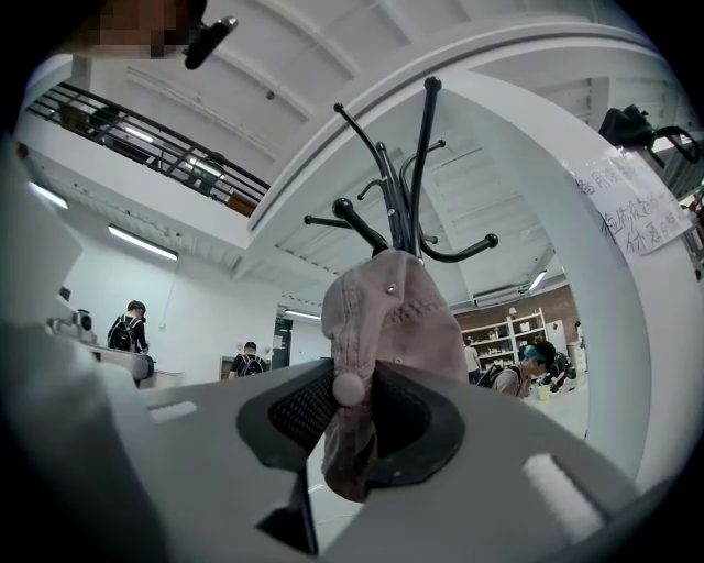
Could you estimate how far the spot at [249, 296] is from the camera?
Maybe 271.7 cm.

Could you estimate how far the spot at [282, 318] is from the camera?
Maybe 392.6 cm.

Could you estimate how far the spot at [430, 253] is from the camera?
Maybe 22.6 cm.

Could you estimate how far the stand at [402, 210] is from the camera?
Maybe 25.9 cm.

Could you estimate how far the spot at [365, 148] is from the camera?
Maybe 86.7 cm.

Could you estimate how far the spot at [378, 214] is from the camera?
Maybe 167.2 cm.

